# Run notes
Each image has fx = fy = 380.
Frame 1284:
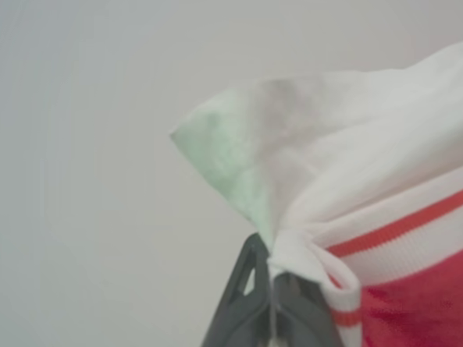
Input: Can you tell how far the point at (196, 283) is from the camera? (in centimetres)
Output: 27.9
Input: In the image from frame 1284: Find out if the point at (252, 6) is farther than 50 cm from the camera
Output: no
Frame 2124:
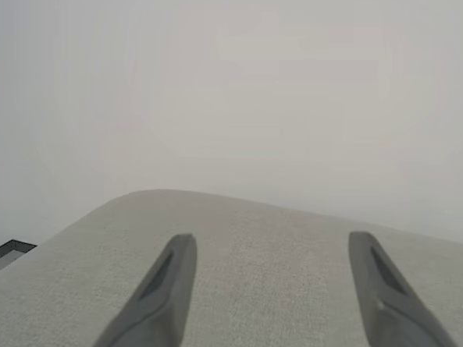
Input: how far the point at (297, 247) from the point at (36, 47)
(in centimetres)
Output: 67.6
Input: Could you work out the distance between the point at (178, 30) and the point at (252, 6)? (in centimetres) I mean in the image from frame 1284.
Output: 5.4
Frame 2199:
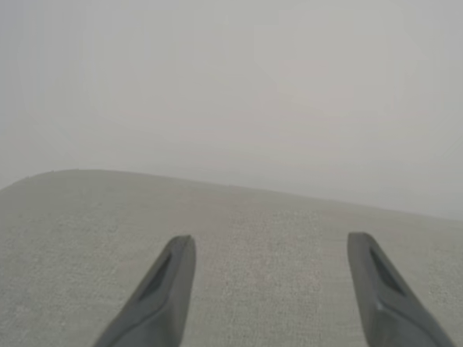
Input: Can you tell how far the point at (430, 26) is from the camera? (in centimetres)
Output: 54.2
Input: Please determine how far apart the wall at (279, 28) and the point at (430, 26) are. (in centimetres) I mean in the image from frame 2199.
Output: 22.0
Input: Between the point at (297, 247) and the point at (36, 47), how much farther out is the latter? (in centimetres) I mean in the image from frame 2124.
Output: 38.5
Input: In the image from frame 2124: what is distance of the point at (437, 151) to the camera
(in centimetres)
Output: 64.1
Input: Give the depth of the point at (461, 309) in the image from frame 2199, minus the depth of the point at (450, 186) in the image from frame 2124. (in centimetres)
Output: -37.9
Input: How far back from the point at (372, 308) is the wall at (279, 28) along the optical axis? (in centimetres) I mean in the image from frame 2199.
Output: 50.7
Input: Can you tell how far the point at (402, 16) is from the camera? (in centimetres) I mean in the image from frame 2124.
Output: 59.6
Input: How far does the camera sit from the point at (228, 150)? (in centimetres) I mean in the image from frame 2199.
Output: 67.9
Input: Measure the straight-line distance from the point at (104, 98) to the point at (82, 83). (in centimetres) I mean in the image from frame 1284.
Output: 1.8
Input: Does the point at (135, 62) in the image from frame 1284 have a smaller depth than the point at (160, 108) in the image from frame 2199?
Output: yes
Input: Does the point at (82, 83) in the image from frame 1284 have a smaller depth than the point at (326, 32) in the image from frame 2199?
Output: yes
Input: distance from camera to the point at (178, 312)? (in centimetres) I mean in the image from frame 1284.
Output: 28.0
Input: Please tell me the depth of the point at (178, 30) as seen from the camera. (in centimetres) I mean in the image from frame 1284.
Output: 28.2
